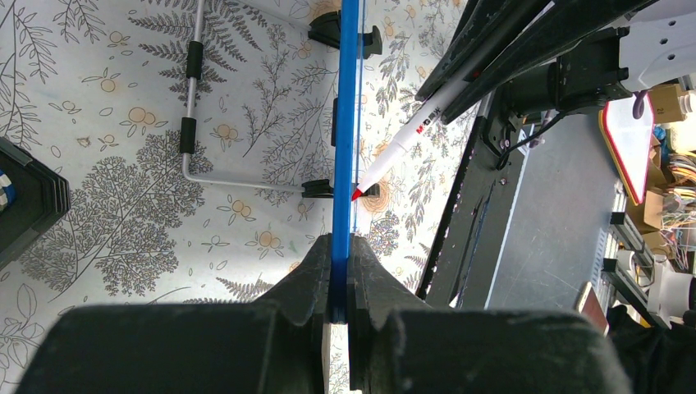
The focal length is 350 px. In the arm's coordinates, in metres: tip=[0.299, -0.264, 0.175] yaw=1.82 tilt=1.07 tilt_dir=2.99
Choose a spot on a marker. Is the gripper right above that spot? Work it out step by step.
Marker: pixel (426, 115)
Spot straight below the gripper: (227, 233)
Gap right in the picture ≈ 0.038 m
Gap up in the picture ≈ 0.060 m
Picture right, in the arm's axes = (cos(yaw), sin(yaw)) = (cos(1.82), sin(1.82)) = (-0.247, 0.969)
Picture up, in the arm's axes = (-sin(yaw), cos(yaw)) = (-0.969, -0.247)
Move = gap right × picture right + gap up × picture up = 0.038 × (-0.247, 0.969) + 0.060 × (-0.969, -0.247) = (-0.068, 0.022) m
New position = tip + move = (0.299, -0.264) + (-0.068, 0.022) = (0.231, -0.242) m
Length of the move = √((-0.068)² + 0.022²) = 0.071 m
Lined up (within 0.02 m)? 0.071 ≥ 0.02, so no
